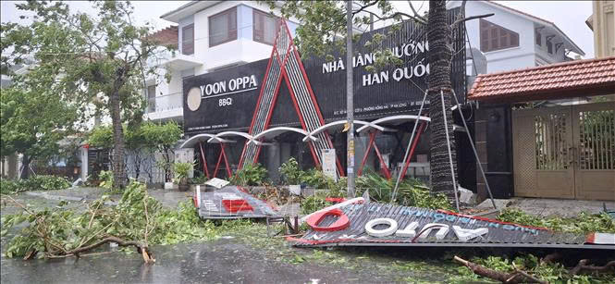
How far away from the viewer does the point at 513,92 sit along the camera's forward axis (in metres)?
11.5

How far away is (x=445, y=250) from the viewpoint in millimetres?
6957

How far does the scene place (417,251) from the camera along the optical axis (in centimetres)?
730

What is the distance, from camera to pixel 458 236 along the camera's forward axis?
6859 millimetres

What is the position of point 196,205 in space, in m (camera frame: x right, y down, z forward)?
(-2.61, 1.50, 11.09)

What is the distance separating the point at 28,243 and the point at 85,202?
6.11ft

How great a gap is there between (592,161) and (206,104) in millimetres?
15519

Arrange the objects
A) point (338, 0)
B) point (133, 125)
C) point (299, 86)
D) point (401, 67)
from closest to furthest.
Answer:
1. point (338, 0)
2. point (401, 67)
3. point (299, 86)
4. point (133, 125)

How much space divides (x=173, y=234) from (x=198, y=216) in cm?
135

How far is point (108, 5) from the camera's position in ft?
60.5

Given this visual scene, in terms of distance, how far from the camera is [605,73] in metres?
10.5

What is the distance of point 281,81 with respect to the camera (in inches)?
733

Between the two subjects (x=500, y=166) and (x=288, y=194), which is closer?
(x=500, y=166)

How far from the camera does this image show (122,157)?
20172 mm

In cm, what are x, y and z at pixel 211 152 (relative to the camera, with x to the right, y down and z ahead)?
(-446, 47, 2189)

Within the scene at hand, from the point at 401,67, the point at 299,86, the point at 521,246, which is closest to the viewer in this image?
the point at 521,246

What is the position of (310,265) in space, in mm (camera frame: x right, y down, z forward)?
(41, 1825, 7000)

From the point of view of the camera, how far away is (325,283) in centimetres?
600

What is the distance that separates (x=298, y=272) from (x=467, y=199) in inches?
288

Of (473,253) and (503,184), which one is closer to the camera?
(473,253)

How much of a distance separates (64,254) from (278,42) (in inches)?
500

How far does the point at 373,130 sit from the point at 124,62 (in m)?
10.7

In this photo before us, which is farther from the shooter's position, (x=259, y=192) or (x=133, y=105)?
(x=133, y=105)
